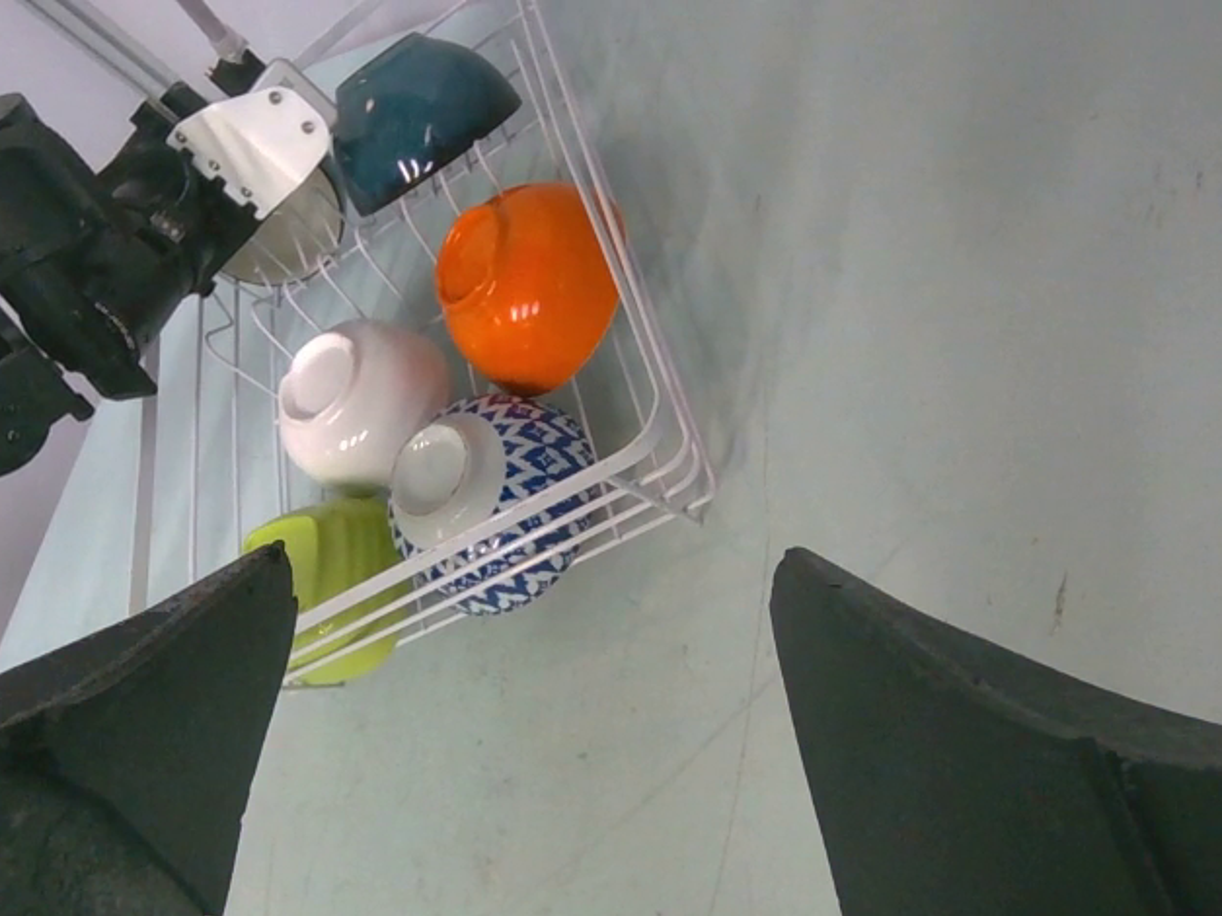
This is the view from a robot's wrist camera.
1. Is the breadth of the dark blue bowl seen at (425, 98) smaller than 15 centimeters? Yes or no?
Yes.
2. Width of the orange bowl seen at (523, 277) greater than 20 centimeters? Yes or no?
No.
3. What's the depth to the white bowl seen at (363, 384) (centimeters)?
45.9
